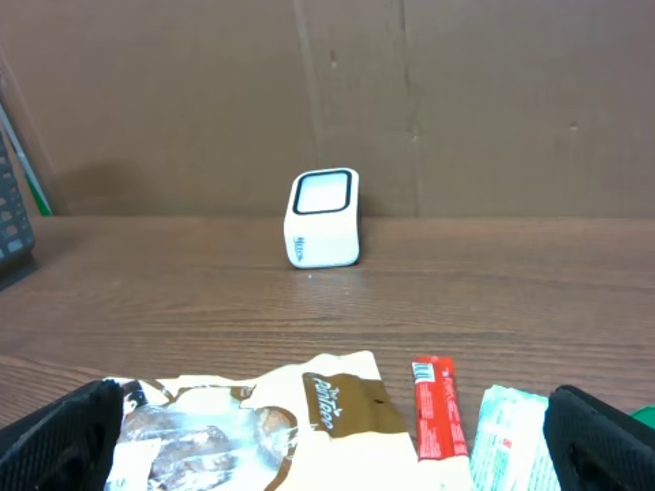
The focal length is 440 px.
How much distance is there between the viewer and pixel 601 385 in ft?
1.022

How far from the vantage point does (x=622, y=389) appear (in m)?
0.306

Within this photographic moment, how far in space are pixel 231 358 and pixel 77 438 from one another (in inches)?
13.42

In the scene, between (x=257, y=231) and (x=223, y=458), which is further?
(x=257, y=231)

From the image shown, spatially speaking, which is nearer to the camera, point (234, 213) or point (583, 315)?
point (583, 315)

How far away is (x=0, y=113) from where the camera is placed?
907mm

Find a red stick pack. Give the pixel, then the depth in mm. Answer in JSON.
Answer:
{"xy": [438, 408], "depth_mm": 295}

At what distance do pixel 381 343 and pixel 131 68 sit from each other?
2.044 ft

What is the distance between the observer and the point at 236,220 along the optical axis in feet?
2.446

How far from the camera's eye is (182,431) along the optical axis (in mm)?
307

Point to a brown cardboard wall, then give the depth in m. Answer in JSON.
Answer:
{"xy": [517, 96], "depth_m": 0.524}

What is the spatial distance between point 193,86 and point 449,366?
1.897ft

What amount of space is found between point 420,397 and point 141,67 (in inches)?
26.62

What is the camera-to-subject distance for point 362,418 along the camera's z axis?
291 mm

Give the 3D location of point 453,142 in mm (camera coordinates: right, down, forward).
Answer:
(166, -135, 578)

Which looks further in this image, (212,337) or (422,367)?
(212,337)

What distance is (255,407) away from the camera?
320 mm

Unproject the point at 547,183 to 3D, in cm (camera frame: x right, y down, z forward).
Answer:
(28.0, -7.9, 55.4)

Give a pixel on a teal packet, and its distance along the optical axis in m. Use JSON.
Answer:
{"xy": [511, 437], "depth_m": 0.259}

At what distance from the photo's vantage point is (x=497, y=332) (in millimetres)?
383

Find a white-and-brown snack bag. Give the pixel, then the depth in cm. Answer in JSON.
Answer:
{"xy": [314, 415], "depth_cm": 29.5}
